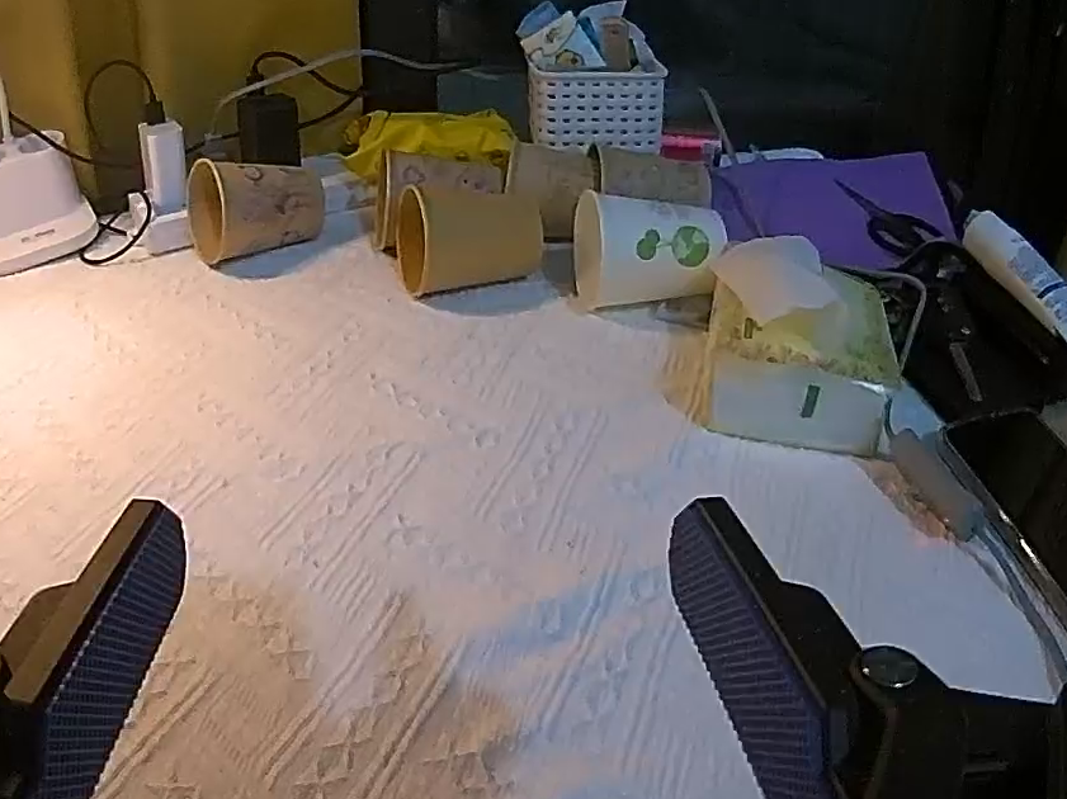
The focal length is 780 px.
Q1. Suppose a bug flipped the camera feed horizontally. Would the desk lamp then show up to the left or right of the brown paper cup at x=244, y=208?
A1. right

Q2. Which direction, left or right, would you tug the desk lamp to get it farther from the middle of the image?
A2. left

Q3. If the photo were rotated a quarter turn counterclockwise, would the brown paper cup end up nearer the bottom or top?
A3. bottom

